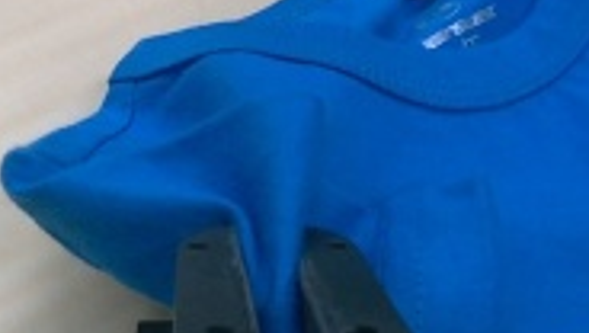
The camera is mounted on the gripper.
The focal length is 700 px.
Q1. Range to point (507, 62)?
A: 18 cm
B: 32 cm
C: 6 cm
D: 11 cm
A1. A

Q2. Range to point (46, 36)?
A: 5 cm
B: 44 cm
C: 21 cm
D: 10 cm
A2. C

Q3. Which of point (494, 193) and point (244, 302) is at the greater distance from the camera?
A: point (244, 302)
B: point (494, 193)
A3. B

